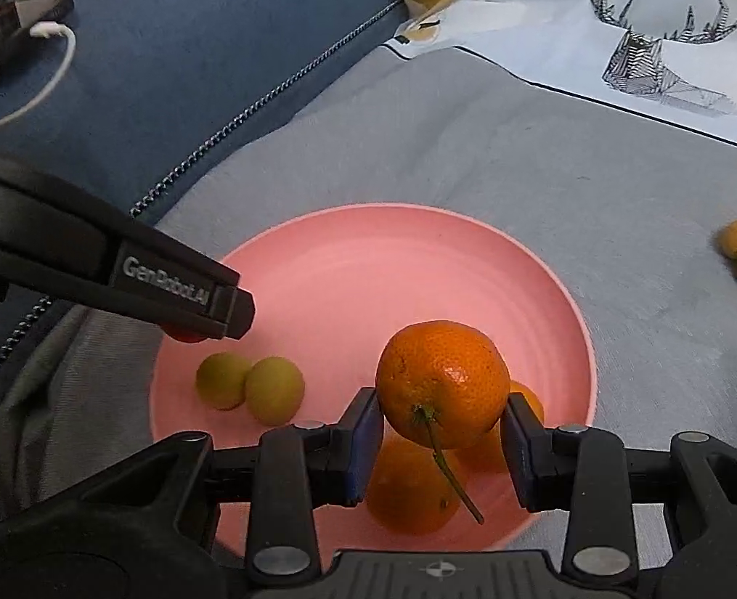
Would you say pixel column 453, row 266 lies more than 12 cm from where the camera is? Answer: Yes
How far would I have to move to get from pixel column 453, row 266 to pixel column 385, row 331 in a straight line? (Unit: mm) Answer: 51 mm
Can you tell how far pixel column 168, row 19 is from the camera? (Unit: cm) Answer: 29.7 cm
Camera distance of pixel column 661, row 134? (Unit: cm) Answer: 35.9 cm
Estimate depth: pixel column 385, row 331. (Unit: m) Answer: 0.266 m
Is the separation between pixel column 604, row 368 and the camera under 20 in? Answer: Yes
